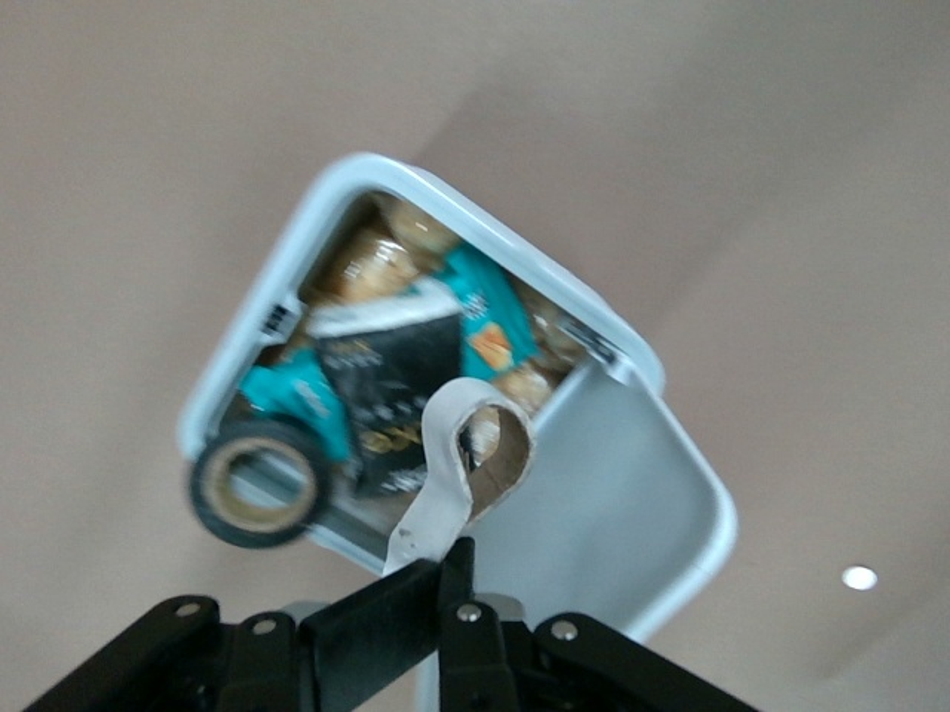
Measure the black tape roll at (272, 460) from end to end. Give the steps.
Physical span: about 5.4 cm
Opposite edges: (190, 490), (328, 476)
Span in the image = sqrt((328 - 190)^2 + (490 - 476)^2) = 139 px
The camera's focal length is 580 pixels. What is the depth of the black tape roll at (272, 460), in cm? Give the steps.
Depth = focal length * physical span / span in the image = 580 * 5.4 / 139 = 22.5 cm
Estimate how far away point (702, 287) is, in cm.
32.3
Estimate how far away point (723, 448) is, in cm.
35.4
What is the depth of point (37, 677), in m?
0.442
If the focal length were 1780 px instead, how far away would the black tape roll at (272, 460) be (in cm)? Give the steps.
Depth = focal length * physical span / span in the image = 1780 * 5.4 / 139 = 69.2 cm
